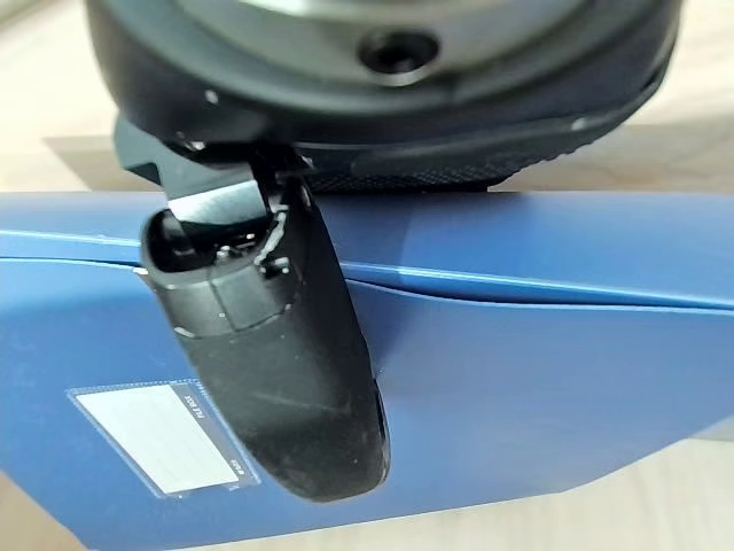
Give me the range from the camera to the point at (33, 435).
0.128 m
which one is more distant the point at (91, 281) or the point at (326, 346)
the point at (91, 281)
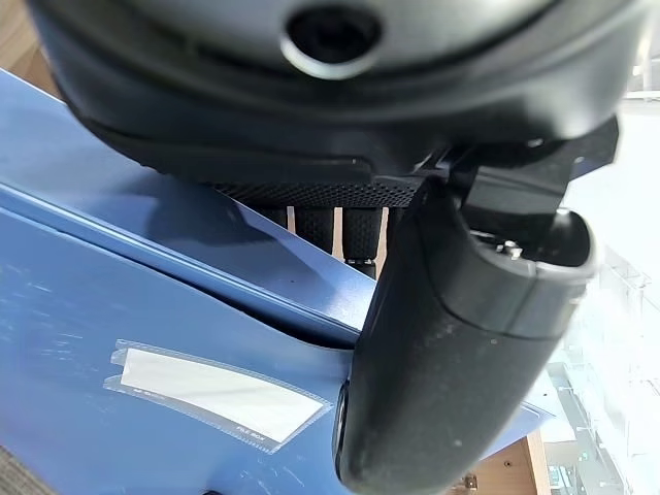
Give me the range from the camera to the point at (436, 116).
0.050 m
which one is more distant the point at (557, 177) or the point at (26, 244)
the point at (26, 244)
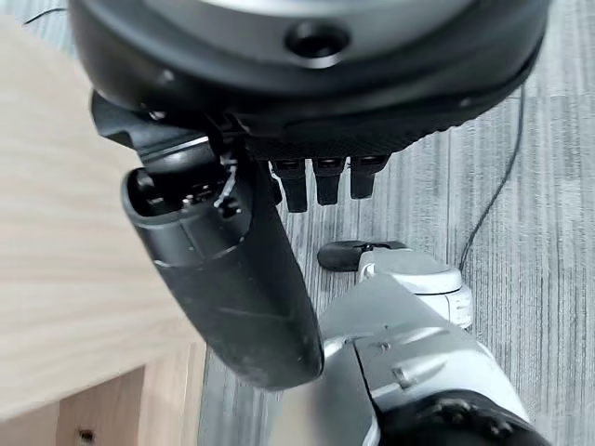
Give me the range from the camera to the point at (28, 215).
0.308 m
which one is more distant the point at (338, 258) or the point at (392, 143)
the point at (338, 258)
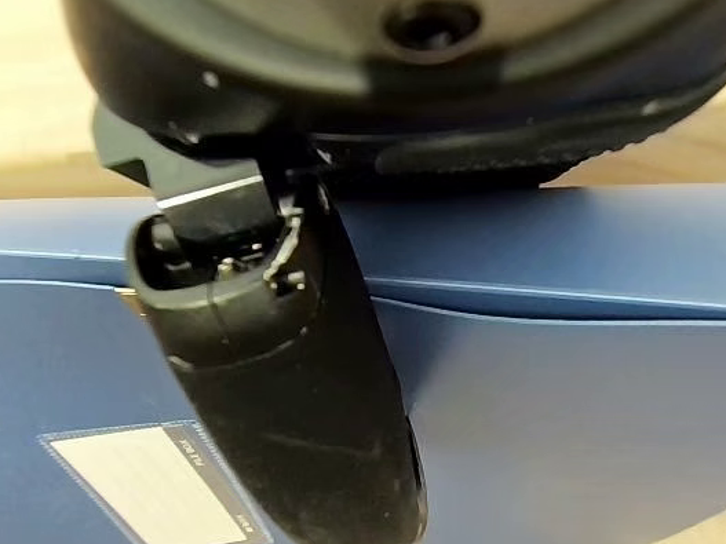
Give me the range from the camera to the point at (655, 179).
0.140 m
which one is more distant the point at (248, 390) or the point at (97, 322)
the point at (97, 322)
